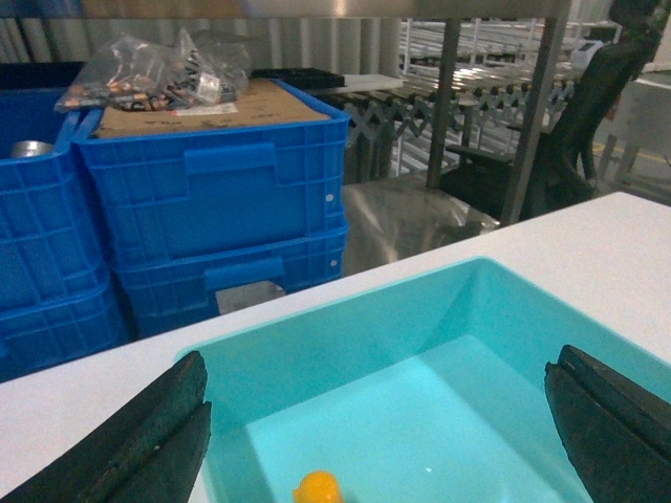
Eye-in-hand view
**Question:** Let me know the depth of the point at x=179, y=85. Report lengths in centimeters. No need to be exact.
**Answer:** 65 cm.

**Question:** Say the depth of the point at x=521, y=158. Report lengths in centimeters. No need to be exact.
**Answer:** 119 cm.

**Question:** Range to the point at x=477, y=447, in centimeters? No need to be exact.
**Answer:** 36 cm.

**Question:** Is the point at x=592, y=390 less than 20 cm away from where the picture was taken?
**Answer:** Yes.

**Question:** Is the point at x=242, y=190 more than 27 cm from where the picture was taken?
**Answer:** Yes.

